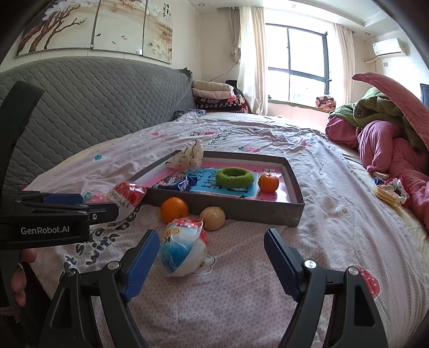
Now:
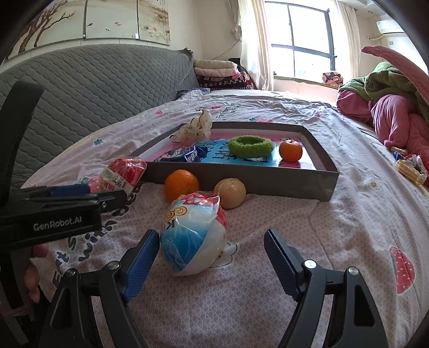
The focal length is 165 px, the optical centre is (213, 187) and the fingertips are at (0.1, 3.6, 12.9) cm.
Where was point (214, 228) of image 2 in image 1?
[197, 244]
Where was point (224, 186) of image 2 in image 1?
[208, 213]
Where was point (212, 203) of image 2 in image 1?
[197, 226]
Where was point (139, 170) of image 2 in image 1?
[139, 194]
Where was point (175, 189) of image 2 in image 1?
[169, 214]
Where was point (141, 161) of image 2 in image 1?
[142, 186]
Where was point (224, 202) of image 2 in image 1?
[207, 225]
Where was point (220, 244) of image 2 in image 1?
[202, 255]
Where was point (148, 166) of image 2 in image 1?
[147, 191]
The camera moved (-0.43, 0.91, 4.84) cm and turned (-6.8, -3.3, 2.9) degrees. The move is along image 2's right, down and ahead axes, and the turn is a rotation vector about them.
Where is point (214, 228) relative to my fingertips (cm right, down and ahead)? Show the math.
Match in image 1: (197, 244)
Lens distortion: small
Corrected for the turn = (197, 244) rotated by (6.8, 3.3, -2.9) degrees = (209, 223)
Parallax in x = 209 - 214 = -5 px, too small to triangulate
Estimated depth ≈ 10.6 cm
Right of the camera = (x - centre x) * depth / focal length = (214 - 213) * 10.6 / 165 = 0.1 cm
Down from the camera = (y - centre y) * depth / focal length = (228 - 187) * 10.6 / 165 = 2.6 cm
Offset = (right, down, depth) - fingertips = (0.1, 2.6, 10.6) - (0.1, 3.6, 12.9) = (0.0, -1.0, -2.3) cm
If I closed now, would that point be between the fingertips? maybe
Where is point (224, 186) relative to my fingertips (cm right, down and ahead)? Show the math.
Match in image 1: (208, 213)
Lens distortion: small
Corrected for the turn = (208, 213) rotated by (6.8, 3.3, -2.9) degrees = (218, 193)
Parallax in y = 193 - 186 = 7 px, too small to triangulate
Estimated depth ≈ 16.4 cm
Right of the camera = (x - centre x) * depth / focal length = (224 - 213) * 16.4 / 165 = 1.1 cm
Down from the camera = (y - centre y) * depth / focal length = (186 - 187) * 16.4 / 165 = -0.1 cm
Offset = (right, down, depth) - fingertips = (1.1, -0.1, 16.4) - (0.1, 3.6, 12.9) = (1.0, -3.7, 3.5) cm
If I closed now, would that point be between the fingertips? no
